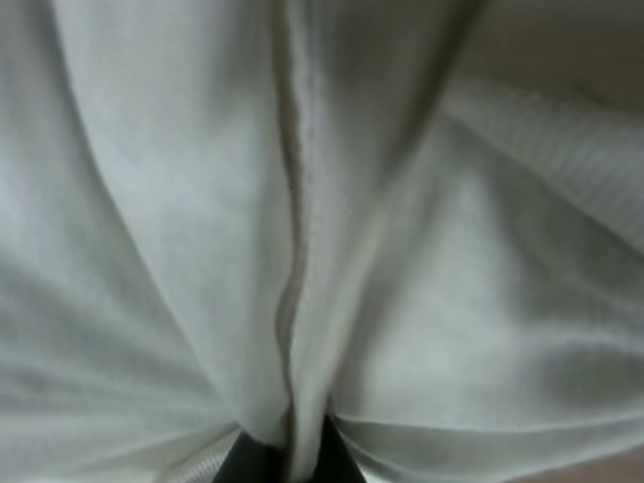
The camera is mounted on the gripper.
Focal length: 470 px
Q1. Is the cloth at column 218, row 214 on the gripper's right or left side? Tell me briefly.
A1. Easy: left.

Q2. Up or down, in the image from the gripper's camera, to point the fingers at the cloth? Tell me briefly.
A2. Up, in its own frame.

Q3. I want to know how far the cloth is from the camera. Answer in cm. Round it. Tell me briefly.
A3. I'd say 9 cm.

